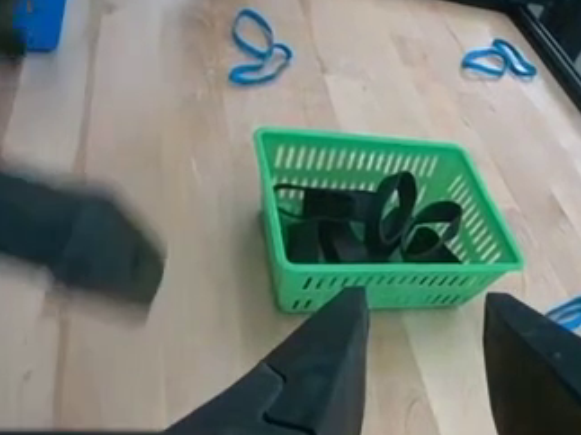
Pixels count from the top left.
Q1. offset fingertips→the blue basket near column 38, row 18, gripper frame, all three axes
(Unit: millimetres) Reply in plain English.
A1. 249 mm left, 40 mm up and 332 mm forward from the fingertips.

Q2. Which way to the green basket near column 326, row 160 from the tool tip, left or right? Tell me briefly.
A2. Left for the green basket near column 326, row 160.

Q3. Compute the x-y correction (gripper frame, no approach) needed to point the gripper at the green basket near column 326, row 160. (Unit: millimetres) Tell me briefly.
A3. Go 44 mm left and 48 mm down.

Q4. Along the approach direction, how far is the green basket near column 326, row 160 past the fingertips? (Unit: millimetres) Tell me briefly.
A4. Around 278 mm to go.

